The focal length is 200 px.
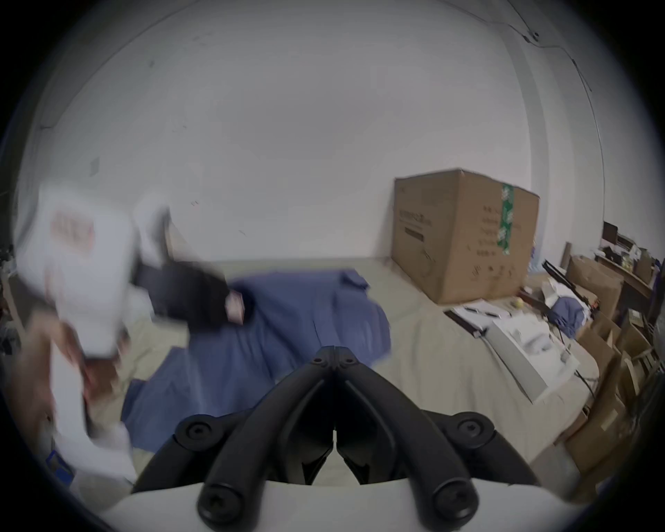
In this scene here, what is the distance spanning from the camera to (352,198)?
1086 mm

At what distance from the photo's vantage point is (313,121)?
0.919 metres

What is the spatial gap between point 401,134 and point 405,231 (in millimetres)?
597

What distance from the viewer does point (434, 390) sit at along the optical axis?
1.070 feet

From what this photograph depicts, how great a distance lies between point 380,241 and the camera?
118.3 centimetres

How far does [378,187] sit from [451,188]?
0.566 m

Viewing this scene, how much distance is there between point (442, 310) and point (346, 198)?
0.778m

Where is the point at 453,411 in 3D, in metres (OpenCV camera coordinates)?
(0.238, 0.284, 0.268)

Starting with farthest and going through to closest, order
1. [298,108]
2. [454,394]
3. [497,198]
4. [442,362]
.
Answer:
[298,108] > [497,198] > [442,362] > [454,394]

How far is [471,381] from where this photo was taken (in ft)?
1.073

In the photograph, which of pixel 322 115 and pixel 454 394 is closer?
pixel 454 394

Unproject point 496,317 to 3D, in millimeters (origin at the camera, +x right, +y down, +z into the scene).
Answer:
(561, 173, 507)

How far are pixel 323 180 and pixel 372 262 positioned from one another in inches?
21.37

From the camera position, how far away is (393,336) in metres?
0.507

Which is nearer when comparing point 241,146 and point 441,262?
point 441,262

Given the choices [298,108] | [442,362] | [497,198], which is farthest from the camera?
[298,108]

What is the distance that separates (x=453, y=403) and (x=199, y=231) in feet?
4.775

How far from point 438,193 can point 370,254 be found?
0.623 m

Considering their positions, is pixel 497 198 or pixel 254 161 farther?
pixel 254 161

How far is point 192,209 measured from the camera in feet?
3.374

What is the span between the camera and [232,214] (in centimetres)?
106.7

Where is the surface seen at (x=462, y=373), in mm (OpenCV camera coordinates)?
(307, 252, 353)

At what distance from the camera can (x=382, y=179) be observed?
105.3 centimetres
